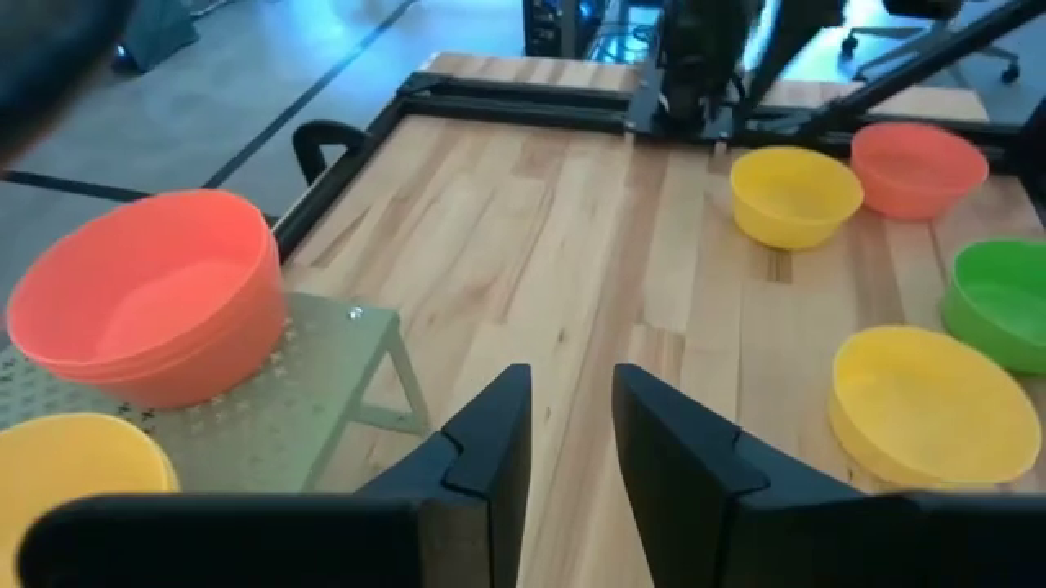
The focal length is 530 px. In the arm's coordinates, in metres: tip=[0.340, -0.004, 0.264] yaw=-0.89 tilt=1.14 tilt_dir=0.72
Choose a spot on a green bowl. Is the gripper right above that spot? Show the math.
Green bowl: at (992, 324)
Where the gripper would land: below the image
Offset right in the image ≈ 0.319 m
Offset up in the image ≈ 0.203 m
Image right, in the arm's axes = (cos(yaw), sin(yaw)) = (cos(-0.89), sin(-0.89)) = (0.629, -0.777)
Image up, in the arm's axes = (-sin(yaw), cos(yaw)) = (0.777, 0.629)
Move = offset right × image right + offset up × image up = 0.319 × (0.629, -0.777) + 0.203 × (0.777, 0.629) = (0.358, -0.120) m
Target = tip + move = (0.340, -0.004) + (0.358, -0.120) = (0.698, -0.124) m
Distance to move = √(0.358² + (-0.120)²) = 0.378 m
Lined up (within 0.02 m)? 0.378 ≥ 0.02, so no
